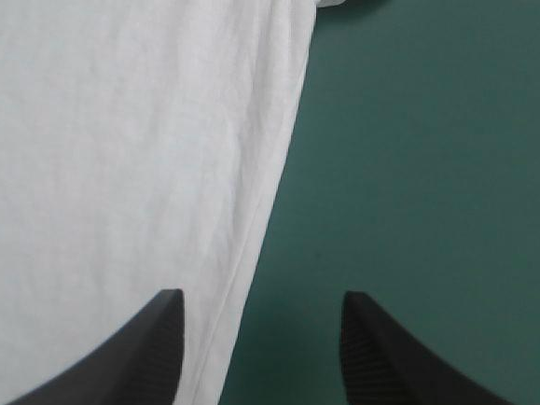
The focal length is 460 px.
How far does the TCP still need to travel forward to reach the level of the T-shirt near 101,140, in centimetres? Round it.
Approx. 18 cm.

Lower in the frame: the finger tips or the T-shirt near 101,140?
The finger tips.

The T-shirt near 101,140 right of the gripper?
No.

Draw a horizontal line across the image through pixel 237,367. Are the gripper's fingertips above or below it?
Above.

